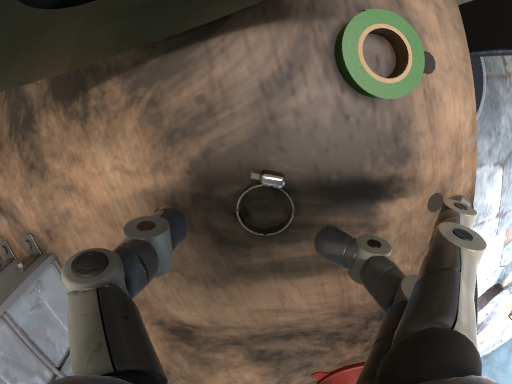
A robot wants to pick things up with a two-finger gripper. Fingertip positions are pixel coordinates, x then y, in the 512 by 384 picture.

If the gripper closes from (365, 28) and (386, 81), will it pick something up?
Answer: No

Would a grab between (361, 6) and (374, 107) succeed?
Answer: Yes

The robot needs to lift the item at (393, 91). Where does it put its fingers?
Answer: [[352, 0], [395, 111]]

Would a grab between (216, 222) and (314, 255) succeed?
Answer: No

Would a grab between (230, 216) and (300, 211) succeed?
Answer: Yes

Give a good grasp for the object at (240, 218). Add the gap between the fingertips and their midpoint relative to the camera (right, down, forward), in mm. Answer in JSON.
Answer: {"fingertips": [[232, 222], [301, 212]], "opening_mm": 54, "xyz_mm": [8, 20, 197]}

